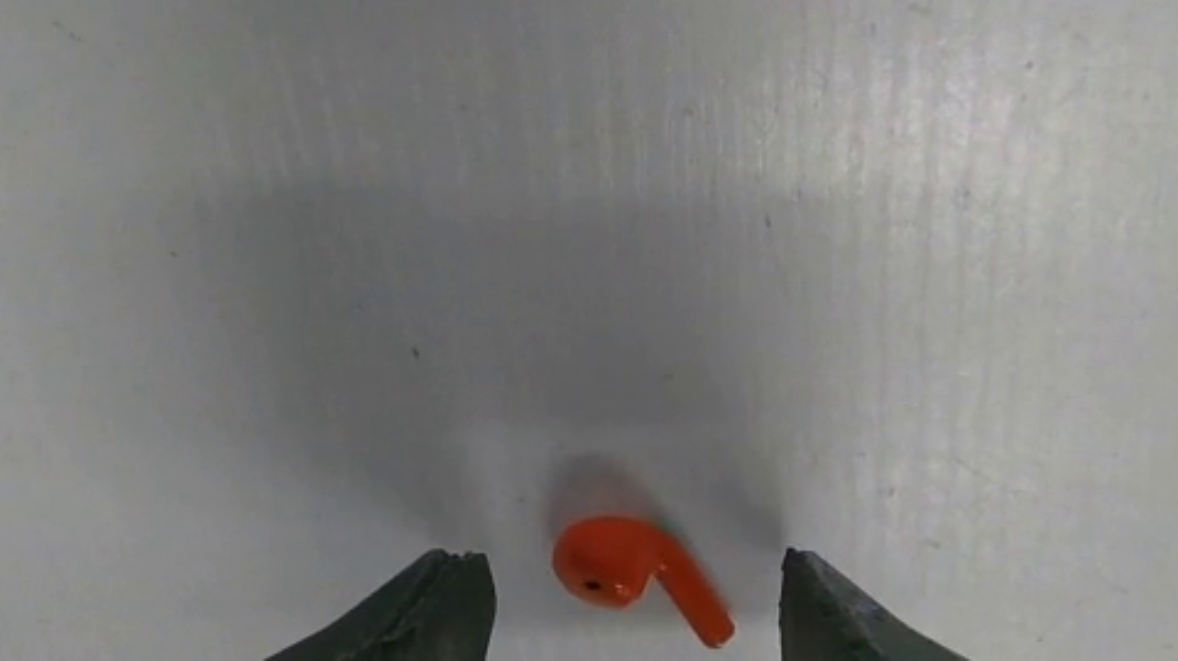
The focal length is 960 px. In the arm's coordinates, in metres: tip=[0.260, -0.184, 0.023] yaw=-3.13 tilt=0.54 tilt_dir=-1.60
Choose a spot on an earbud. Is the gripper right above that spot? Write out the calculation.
Earbud: pixel (606, 554)
Going straight down, the gripper lands at: (626, 568)
Gap right in the picture ≈ -0.003 m
Gap up in the picture ≈ 0.002 m
Picture right, in the arm's axes = (cos(yaw), sin(yaw)) = (cos(-3.13), sin(-3.13)) = (-1.000, -0.012)
Picture up, in the arm's axes = (-sin(yaw), cos(yaw)) = (0.012, -1.000)
Move = gap right × picture right + gap up × picture up = -0.003 × (-1.000, -0.012) + 0.002 × (0.012, -1.000) = (0.003, -0.002) m
Target = tip + move = (0.260, -0.184) + (0.003, -0.002) = (0.263, -0.186) m
Length of the move = √(0.003² + (-0.002)²) = 0.004 m
Lined up (within 0.02 m)? 0.004 < 0.02, so yes
